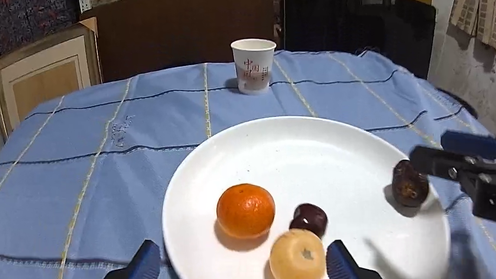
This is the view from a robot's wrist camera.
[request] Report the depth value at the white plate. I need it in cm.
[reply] Looks like 29.7 cm.
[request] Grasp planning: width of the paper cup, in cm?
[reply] Just about 6.0 cm.
